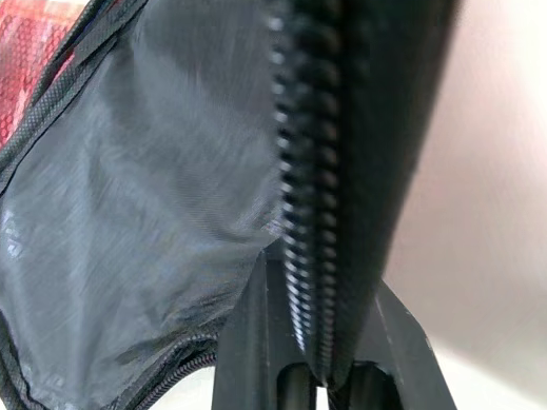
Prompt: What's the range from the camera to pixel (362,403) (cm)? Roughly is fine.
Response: Pixel (362,403) sits about 6 cm away.

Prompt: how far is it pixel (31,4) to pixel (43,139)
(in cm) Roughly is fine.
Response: Approximately 9 cm.

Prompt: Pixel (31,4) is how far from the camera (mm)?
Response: Maybe 196 mm.

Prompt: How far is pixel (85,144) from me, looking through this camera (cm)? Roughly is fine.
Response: I'd estimate 15 cm.

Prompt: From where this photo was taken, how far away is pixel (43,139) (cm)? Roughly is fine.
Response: It's 16 cm away.

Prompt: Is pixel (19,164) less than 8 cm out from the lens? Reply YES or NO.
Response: NO

